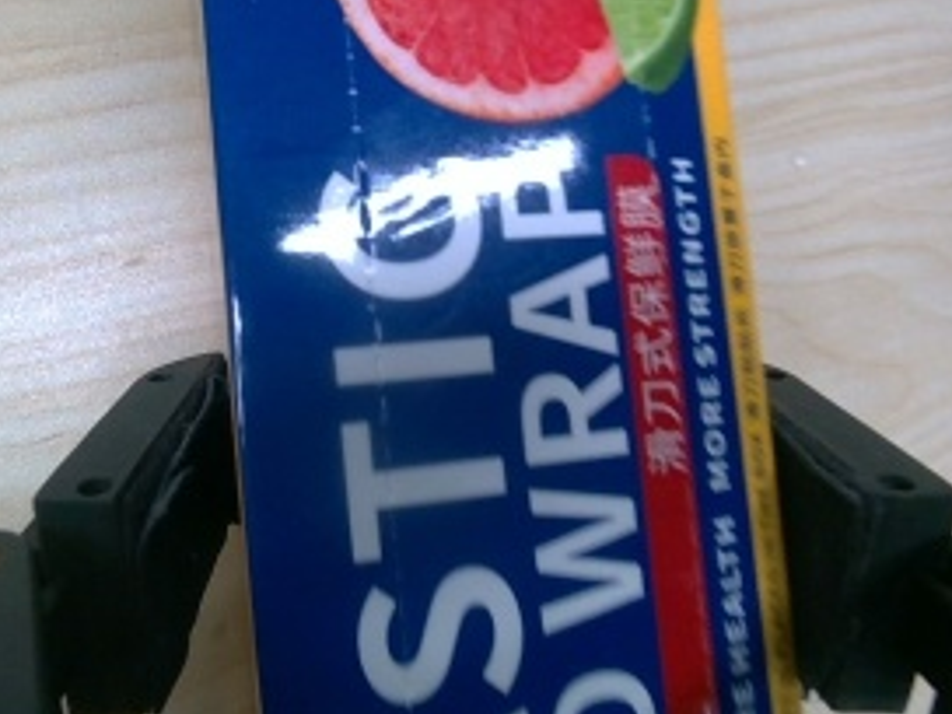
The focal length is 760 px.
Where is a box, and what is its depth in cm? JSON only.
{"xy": [516, 530], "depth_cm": 7.4}
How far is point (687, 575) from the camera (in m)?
0.076
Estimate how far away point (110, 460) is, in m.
0.071
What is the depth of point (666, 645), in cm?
7.5
